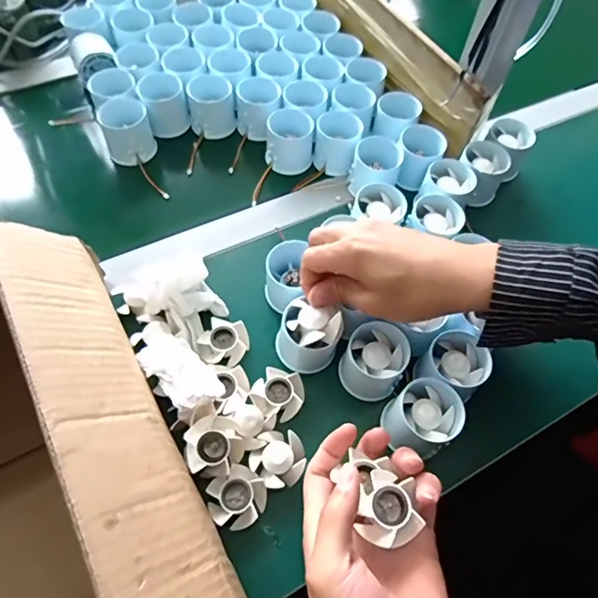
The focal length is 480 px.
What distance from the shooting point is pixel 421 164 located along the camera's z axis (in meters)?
0.52

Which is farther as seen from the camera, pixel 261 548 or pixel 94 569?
pixel 261 548

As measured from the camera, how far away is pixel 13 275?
33.7cm

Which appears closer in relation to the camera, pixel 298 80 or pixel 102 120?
pixel 102 120

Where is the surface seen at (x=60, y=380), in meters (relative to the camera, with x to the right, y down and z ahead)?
(-0.150, 0.052, 0.307)

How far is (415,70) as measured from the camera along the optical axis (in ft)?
1.82

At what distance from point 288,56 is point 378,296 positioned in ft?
1.32

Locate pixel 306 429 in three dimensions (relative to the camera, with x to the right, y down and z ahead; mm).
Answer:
(7, 111, 410)

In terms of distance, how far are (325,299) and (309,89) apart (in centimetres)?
31.6

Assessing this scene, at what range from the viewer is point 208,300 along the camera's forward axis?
1.466 feet

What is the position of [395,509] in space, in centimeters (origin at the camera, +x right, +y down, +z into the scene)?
(6.1, 13.3, 30.5)

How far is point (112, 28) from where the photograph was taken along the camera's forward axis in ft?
2.03

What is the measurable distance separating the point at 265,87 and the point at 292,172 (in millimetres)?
112

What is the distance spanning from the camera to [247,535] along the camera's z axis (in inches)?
14.38

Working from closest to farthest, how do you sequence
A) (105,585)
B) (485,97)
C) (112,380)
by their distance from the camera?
(105,585) < (112,380) < (485,97)

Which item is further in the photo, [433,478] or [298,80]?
[298,80]

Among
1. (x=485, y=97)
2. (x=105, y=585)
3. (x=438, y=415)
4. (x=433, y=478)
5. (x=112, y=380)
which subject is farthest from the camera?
(x=485, y=97)

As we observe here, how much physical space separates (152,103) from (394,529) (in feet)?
1.67

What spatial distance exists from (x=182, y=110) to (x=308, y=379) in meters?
0.36

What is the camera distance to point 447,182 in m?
0.51

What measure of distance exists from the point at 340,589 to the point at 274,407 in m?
0.16

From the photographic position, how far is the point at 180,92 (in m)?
0.56

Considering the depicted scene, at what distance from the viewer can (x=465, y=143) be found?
53.2 centimetres
